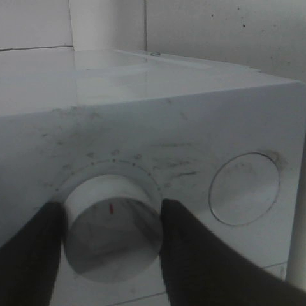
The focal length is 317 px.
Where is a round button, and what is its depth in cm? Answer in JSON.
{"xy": [243, 189], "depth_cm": 14.1}
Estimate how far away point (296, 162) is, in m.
0.144
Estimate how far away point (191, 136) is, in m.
0.129
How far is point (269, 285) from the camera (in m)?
0.066
